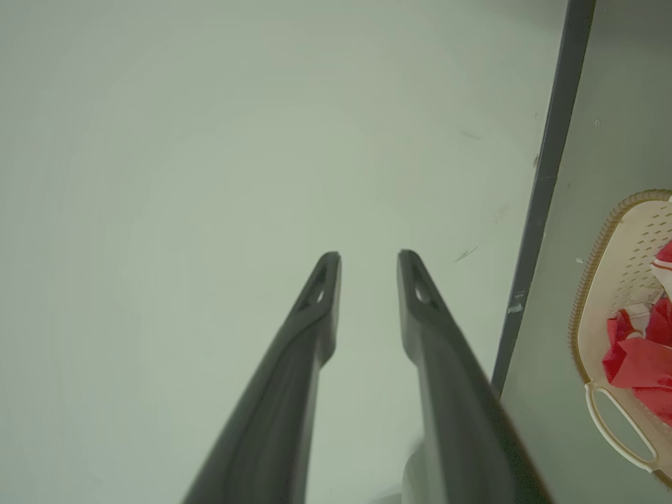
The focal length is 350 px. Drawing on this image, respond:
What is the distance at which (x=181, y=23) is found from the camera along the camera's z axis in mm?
420

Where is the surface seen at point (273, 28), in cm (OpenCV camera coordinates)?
(-7.9, -28.5, 43.8)

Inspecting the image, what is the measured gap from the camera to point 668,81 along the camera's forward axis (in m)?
0.396

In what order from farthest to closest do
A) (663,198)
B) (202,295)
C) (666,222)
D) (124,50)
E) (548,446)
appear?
(548,446)
(202,295)
(124,50)
(666,222)
(663,198)

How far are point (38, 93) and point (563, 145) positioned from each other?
31.52 inches

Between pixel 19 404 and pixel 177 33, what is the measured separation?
77.8cm

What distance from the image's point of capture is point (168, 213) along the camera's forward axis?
1.868ft

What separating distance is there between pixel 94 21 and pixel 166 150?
0.550 feet

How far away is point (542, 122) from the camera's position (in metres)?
0.570

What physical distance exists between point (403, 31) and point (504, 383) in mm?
976

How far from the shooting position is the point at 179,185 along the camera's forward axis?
1.787ft

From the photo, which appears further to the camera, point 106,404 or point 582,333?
point 106,404

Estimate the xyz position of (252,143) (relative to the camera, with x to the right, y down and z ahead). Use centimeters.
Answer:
(-12.4, -16.4, 52.4)

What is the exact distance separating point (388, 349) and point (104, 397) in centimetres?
64.8

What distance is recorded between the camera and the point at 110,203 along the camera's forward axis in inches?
21.23

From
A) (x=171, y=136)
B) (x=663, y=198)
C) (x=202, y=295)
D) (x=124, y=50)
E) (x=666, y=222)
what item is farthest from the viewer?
(x=202, y=295)

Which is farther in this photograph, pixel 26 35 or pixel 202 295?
pixel 202 295

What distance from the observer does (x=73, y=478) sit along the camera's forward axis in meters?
0.777

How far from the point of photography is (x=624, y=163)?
48.4 cm

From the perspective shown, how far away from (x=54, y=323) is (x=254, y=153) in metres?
0.486

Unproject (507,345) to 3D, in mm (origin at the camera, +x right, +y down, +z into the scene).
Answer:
(475, 258, 940)

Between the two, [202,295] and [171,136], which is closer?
[171,136]

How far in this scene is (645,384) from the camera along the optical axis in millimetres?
336
